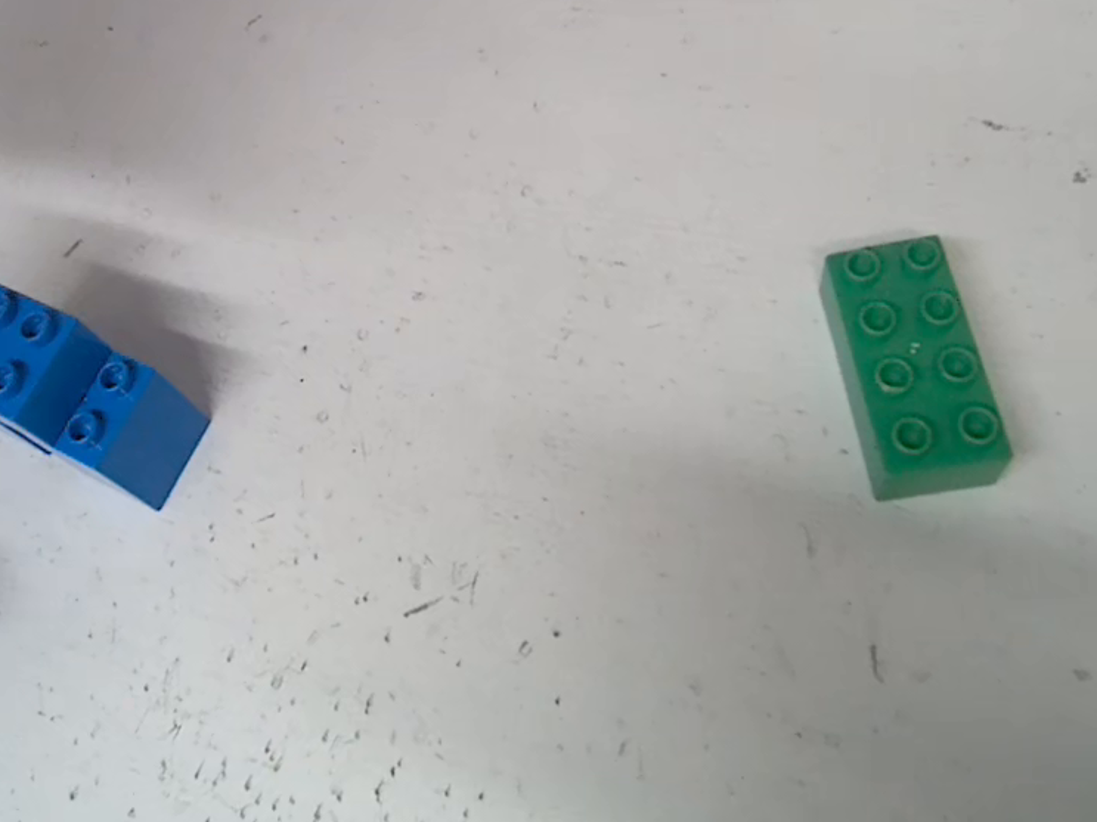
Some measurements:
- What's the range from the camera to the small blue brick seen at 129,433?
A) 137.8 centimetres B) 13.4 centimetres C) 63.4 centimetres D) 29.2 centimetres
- D
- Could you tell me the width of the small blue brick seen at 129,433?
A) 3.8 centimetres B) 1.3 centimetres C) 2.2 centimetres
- A
